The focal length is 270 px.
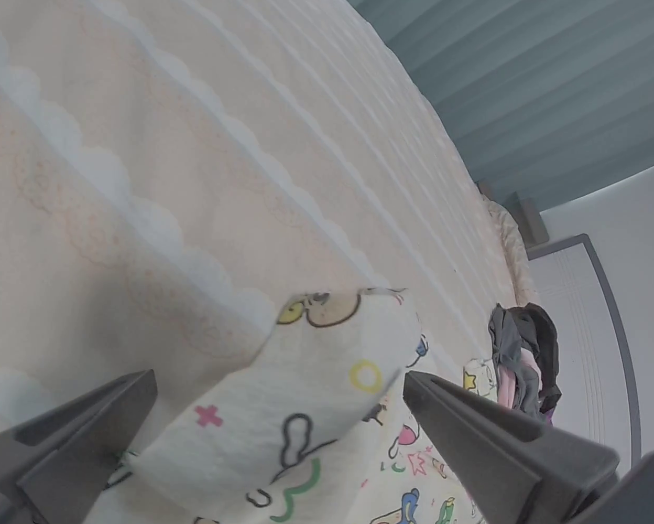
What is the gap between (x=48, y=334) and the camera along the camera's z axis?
52 millimetres

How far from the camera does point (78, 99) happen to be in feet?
0.227

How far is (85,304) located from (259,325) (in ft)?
0.221

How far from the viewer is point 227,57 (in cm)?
14.6

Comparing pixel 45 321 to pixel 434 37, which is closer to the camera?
pixel 45 321

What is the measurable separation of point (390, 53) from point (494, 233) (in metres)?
0.737

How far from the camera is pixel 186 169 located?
10.3 cm

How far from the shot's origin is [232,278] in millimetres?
108

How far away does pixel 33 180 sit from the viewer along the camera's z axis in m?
0.054

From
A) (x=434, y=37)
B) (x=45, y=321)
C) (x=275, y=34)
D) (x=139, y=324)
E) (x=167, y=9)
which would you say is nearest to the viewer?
(x=45, y=321)

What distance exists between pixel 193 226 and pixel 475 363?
379 mm

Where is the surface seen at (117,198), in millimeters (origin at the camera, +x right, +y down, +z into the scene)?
(-75, -23, 78)

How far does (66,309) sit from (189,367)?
0.148 ft

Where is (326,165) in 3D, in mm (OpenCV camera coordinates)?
(1, -70, 192)

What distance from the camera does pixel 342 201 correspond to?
7.69 inches

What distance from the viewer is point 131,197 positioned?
3.23 inches

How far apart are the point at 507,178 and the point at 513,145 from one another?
0.263m

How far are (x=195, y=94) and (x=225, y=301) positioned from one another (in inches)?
4.35

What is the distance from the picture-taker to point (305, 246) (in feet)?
0.487

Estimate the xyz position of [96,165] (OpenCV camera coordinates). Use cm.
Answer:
(-8.3, -3.5, 7.3)

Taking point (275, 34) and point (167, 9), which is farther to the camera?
point (275, 34)

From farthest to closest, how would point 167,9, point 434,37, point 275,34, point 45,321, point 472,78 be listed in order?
point 472,78, point 434,37, point 275,34, point 167,9, point 45,321

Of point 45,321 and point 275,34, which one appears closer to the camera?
point 45,321
